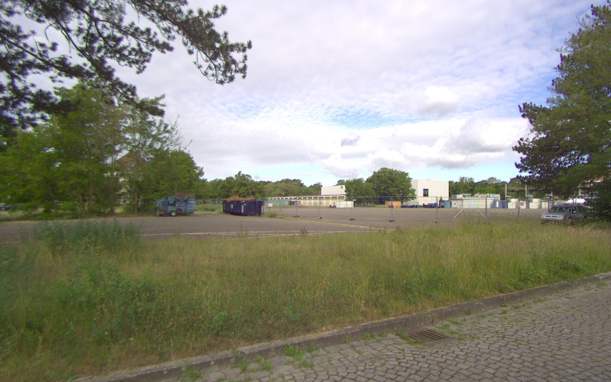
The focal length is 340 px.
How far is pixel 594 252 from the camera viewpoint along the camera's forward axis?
331 inches

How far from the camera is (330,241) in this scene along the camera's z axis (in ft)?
29.3

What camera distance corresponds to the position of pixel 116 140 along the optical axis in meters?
25.2

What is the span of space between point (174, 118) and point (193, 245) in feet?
82.7

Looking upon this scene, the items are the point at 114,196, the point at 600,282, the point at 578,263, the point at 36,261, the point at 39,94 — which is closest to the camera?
the point at 36,261

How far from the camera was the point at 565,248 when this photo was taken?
8.11 meters

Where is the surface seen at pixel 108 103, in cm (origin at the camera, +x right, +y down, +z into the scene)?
(-724, -308, 1255)

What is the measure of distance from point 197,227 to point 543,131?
27.8 m

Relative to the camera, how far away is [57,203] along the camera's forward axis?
80.6ft

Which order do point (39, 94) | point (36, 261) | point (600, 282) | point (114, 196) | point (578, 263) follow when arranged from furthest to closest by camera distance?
point (114, 196) > point (39, 94) > point (578, 263) > point (600, 282) > point (36, 261)

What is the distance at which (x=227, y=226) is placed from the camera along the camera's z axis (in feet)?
52.7

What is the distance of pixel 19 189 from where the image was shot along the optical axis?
74.2 ft

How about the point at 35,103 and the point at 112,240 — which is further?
the point at 35,103

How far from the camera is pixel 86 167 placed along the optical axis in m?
24.7

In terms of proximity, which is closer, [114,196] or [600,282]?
[600,282]

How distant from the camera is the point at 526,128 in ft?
81.7

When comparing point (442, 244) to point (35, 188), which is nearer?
point (442, 244)

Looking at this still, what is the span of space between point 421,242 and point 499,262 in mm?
1668

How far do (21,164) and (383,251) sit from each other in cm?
2589

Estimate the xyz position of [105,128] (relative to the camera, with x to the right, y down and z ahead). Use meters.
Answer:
(-15.52, -4.65, 26.47)

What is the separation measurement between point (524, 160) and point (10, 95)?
33807 mm

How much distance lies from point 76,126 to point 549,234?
1182 inches

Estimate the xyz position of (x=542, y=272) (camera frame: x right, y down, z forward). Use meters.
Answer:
(4.69, 1.55, 6.57)
